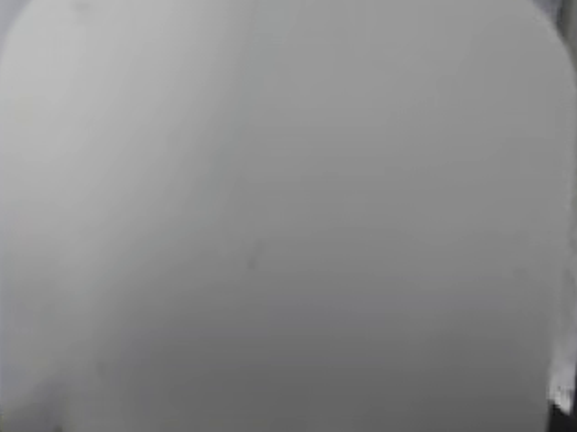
### In this picture, how far from the camera is the eraser located at (x=277, y=279) in cm?
The eraser located at (x=277, y=279) sits about 9.7 cm away.

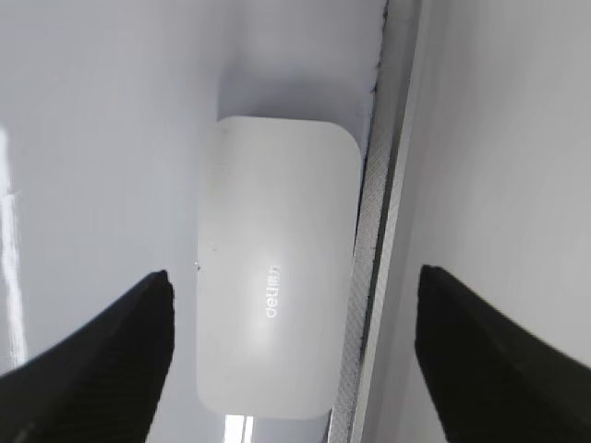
### In this picture, how far from the camera is the surface at (x=78, y=174) in cm?
The surface at (x=78, y=174) sits about 20.1 cm away.

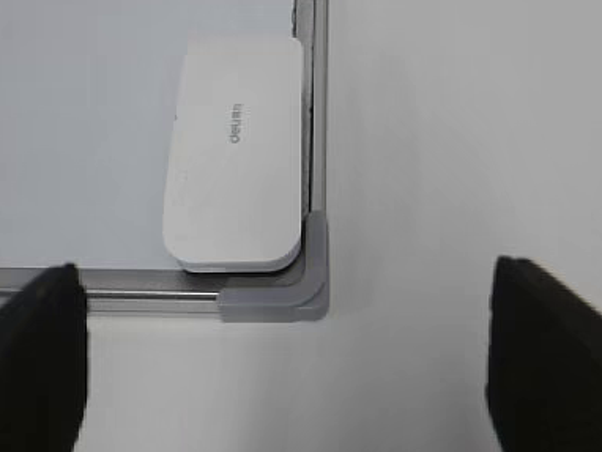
### In this picture, how far from the camera is the white table located at (x=539, y=38) in cm?
The white table located at (x=539, y=38) sits about 42.4 cm away.

